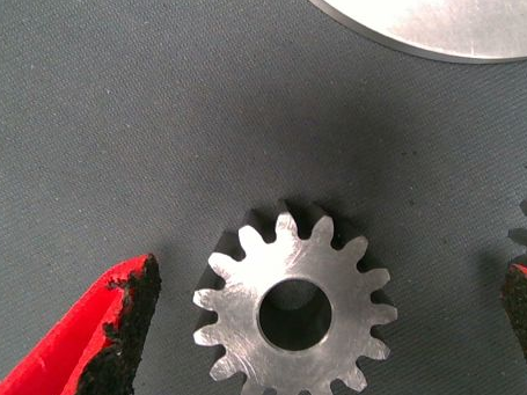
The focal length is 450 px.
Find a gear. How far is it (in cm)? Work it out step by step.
Pixel: (288, 371)
Edges: (223, 346), (387, 272)
Size in pixels = sqrt((387 - 223)^2 + (346 - 272)^2) = 180 px
True size: about 3.5 cm
Distance = focal length * true size / size in pixels = 450 * 3.5 / 180 = 8.8 cm
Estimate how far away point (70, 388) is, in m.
0.061
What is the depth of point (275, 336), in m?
0.093
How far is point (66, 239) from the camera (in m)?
0.108
